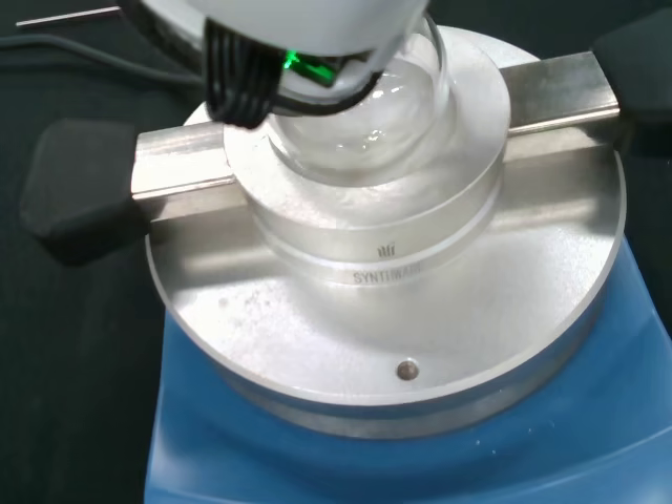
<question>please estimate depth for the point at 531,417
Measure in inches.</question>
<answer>It's roughly 7.4 inches from the lens.</answer>
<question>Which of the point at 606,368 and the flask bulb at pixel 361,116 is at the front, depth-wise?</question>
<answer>The closer one is the flask bulb at pixel 361,116.</answer>
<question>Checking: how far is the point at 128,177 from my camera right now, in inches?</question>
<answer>Roughly 7.1 inches.</answer>
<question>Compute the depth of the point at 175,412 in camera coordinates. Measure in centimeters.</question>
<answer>It's 20.2 centimeters away.</answer>
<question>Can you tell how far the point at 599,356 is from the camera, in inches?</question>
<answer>It's 7.6 inches away.</answer>
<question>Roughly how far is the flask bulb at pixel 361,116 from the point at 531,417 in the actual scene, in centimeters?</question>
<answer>It's about 10.1 centimeters.</answer>
